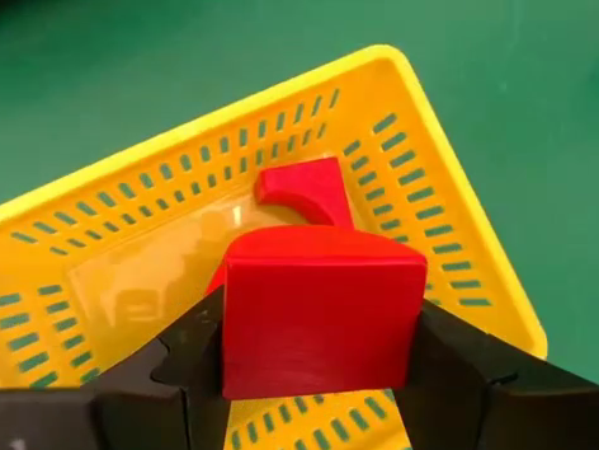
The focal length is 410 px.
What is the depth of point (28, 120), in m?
0.161
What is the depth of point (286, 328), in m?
0.077
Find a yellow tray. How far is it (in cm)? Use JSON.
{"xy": [64, 275], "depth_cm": 15.2}
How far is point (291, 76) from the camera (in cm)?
17.7
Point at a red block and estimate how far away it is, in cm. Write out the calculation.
Location: (326, 281)
Opposite edges: (225, 312), (419, 312)
Size in pixels = 419 - 225 = 194 px
Actual size ≈ 3.8 cm
Distance from the camera = focal length × actual size / size in pixels = 410 × 3.8 / 194 = 8.0 cm
